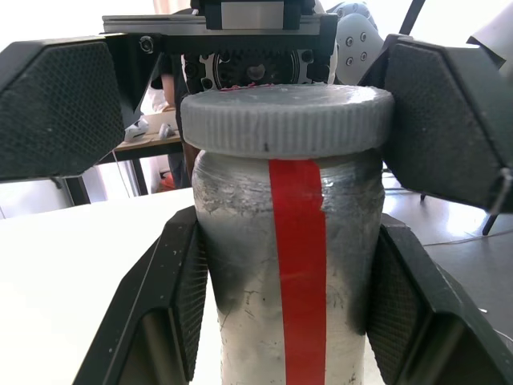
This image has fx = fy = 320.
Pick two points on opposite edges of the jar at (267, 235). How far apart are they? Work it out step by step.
Actual size ~ 4.1 cm
Edges: (203, 235), (377, 235)
Size in pixels = 377 - 203 = 174 px
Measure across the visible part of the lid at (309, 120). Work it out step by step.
Actual size ~ 4.3 cm
Edges: (183, 124), (390, 119)
Size in pixels = sqrt((390 - 183)**2 + (124 - 119)**2) = 207 px
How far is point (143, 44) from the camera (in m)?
0.104
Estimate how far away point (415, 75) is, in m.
0.062
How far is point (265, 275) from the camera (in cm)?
6.9
